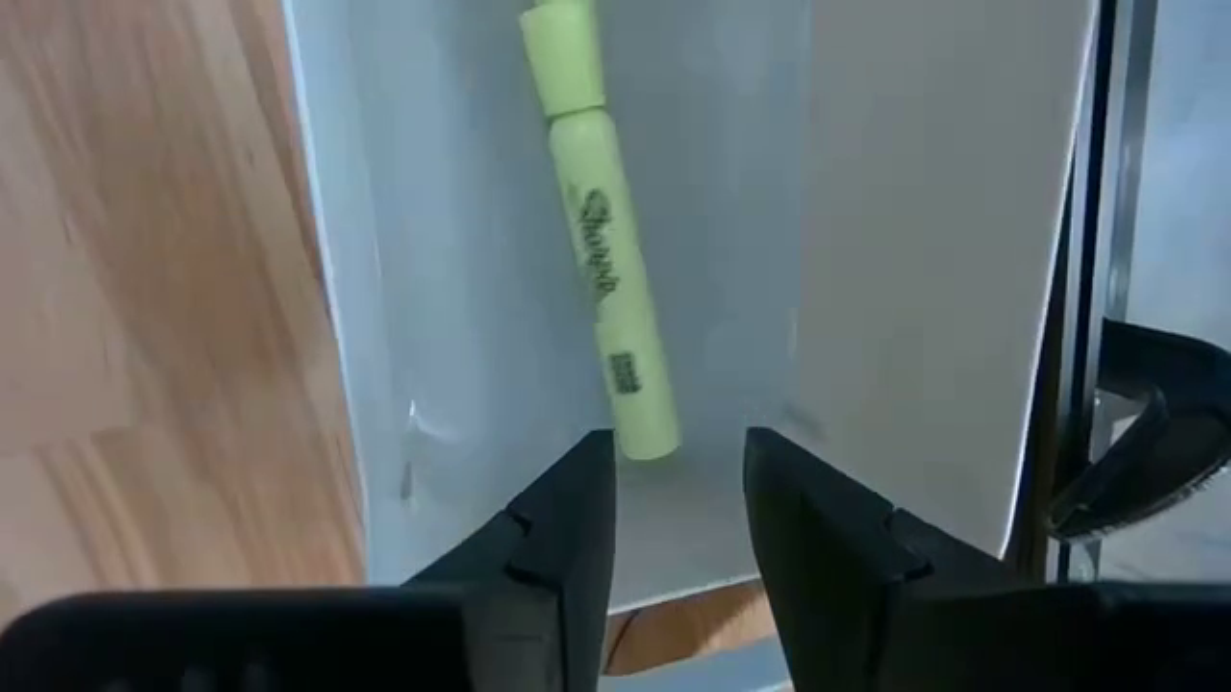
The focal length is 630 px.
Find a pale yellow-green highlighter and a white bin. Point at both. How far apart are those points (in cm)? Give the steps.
Pale yellow-green highlighter: pixel (602, 243), depth: about 15.6 cm
White bin: pixel (924, 250), depth: about 15.2 cm
Offset in the image plane: about 7.8 cm
Depth offset = 15.6 - 15.2 = 0.4 cm
Straight-line distance = sqrt(offset in the image plane^2 + depth offset^2) = sqrt(7.8^2 + 0.4^2) = 7.8 cm
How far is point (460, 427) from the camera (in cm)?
17.2
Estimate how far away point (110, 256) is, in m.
0.140
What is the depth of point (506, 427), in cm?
17.6
